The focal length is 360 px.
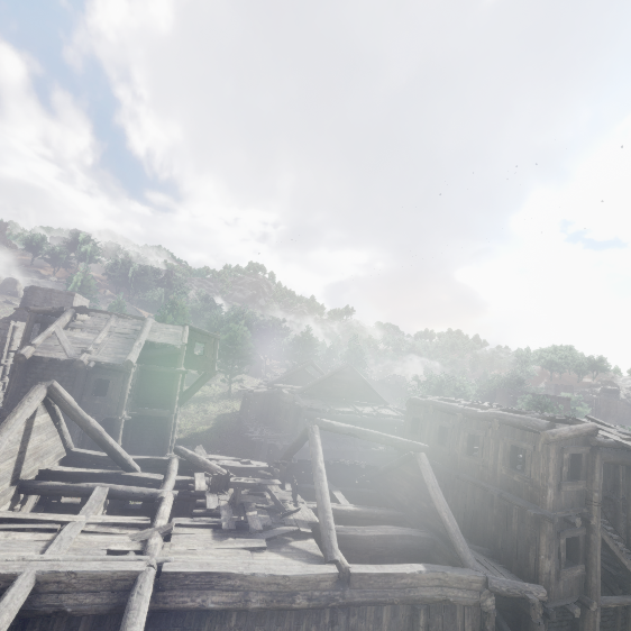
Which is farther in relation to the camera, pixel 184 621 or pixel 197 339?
pixel 197 339

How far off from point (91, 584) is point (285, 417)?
21315mm

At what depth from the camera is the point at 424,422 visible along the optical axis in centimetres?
1875

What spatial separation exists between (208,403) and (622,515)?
35.5 m

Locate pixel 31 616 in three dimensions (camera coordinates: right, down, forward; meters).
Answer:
(-5.68, 6.13, 7.11)

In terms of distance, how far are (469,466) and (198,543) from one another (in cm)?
1145

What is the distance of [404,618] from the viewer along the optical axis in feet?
30.3

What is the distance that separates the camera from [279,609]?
27.6 feet

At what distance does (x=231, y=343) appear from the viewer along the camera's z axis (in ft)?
146

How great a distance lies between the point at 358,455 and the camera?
28.7 m

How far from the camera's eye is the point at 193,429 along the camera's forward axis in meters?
32.1

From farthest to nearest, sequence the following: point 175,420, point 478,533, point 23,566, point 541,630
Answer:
point 175,420, point 478,533, point 541,630, point 23,566

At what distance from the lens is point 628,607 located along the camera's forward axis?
12253 millimetres

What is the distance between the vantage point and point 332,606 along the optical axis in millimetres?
8756

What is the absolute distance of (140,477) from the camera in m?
13.6

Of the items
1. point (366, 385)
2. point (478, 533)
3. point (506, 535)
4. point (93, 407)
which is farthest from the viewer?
point (366, 385)

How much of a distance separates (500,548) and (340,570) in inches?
296

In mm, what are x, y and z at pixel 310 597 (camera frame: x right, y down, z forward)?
(-113, 7146, 8612)

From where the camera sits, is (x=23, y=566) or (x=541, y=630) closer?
(x=23, y=566)

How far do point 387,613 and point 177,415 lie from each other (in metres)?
19.8

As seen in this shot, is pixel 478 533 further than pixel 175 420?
No

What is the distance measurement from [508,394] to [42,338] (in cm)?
4736

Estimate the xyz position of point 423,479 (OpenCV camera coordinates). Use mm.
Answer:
(4301, 6621, 13674)
